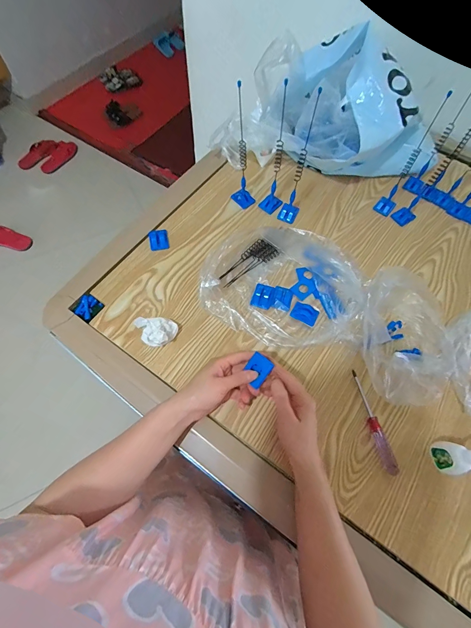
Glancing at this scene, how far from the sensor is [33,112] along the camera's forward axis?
6.534 ft

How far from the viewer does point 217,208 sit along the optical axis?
0.643 meters

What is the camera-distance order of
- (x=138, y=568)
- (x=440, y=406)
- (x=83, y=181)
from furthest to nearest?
(x=83, y=181) > (x=440, y=406) > (x=138, y=568)

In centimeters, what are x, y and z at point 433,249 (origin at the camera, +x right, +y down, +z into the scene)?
(39.5, -12.8, 61.6)

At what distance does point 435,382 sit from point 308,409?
218 millimetres

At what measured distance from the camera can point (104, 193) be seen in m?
1.860

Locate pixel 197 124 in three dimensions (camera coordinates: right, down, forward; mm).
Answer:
(-152, -754, 1225)

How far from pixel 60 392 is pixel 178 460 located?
2.978 ft

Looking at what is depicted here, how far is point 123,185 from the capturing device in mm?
1866

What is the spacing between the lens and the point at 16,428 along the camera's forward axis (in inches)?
46.75

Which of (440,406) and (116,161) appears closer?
(440,406)

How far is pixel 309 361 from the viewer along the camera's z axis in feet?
1.671

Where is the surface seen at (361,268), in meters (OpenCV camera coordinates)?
(0.242, -0.087, 0.591)

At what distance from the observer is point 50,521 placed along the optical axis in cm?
31.7

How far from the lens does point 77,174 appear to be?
1.837 meters

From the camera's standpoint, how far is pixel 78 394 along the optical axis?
1.270 m

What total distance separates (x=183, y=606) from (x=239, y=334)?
0.339 meters

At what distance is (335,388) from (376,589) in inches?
11.92

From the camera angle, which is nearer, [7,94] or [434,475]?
[434,475]

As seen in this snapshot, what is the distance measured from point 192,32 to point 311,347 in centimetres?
113.8

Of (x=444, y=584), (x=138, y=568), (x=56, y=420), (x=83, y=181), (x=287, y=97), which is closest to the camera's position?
(x=138, y=568)

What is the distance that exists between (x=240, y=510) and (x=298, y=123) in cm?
75.9
